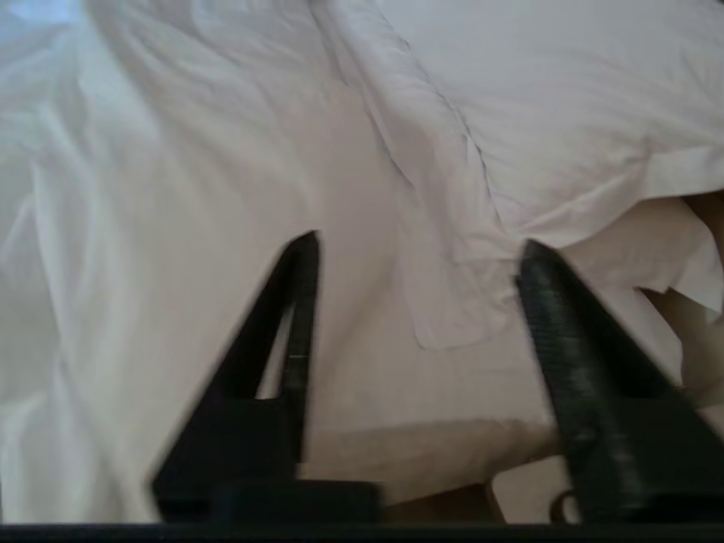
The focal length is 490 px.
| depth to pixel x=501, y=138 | 582 mm |
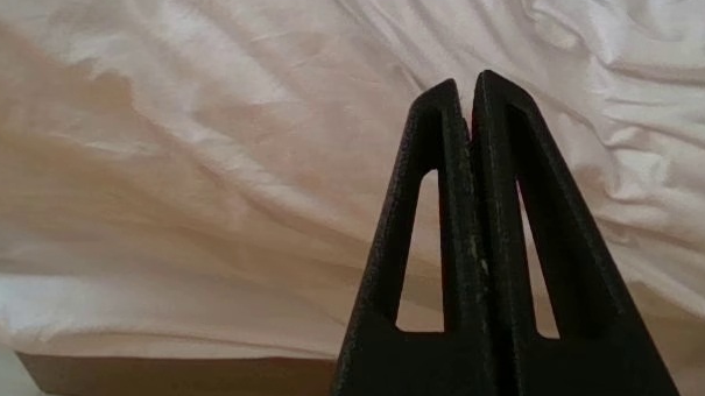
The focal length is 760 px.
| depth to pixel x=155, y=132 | 432 mm |
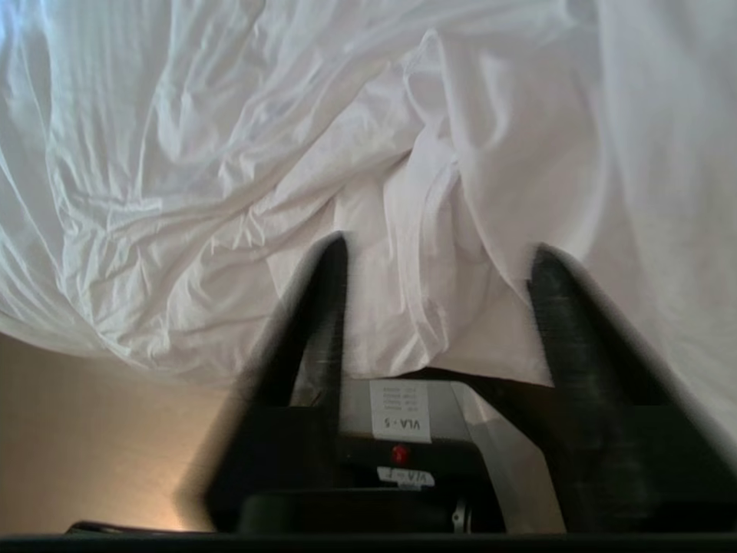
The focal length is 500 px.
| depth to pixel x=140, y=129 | 543 mm |
